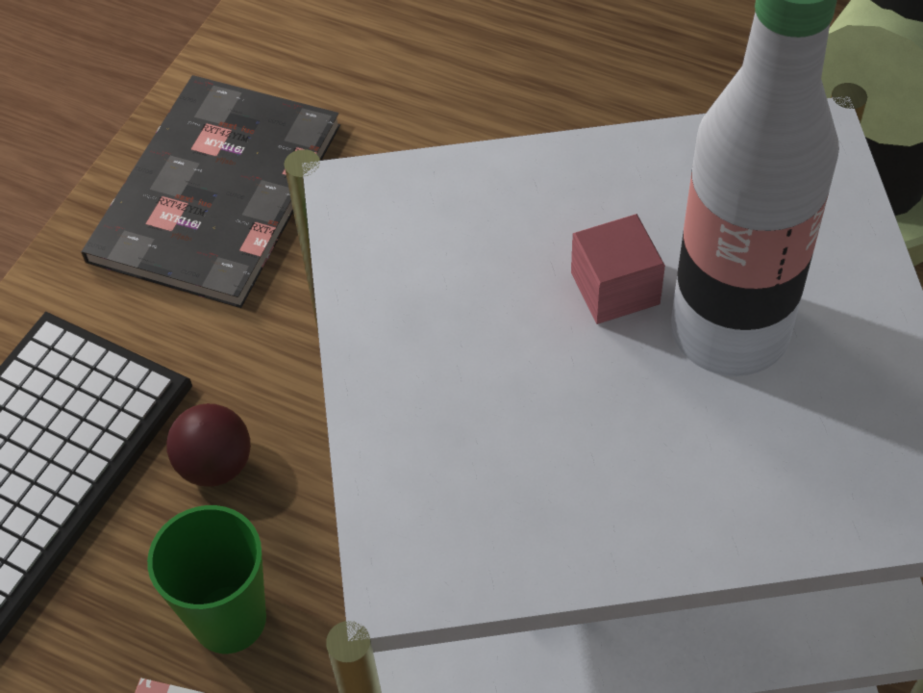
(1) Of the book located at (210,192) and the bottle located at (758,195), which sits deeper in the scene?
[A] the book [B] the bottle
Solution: A
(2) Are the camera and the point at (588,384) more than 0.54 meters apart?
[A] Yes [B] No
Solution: A
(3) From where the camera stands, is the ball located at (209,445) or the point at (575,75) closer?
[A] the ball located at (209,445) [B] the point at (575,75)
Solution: A
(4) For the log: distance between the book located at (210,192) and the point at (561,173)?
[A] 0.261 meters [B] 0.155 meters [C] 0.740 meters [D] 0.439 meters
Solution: D
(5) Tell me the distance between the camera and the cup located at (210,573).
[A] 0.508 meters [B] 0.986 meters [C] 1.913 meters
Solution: B
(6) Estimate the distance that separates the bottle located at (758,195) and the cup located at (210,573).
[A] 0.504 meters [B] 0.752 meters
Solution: A
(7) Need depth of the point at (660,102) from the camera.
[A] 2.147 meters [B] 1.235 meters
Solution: B
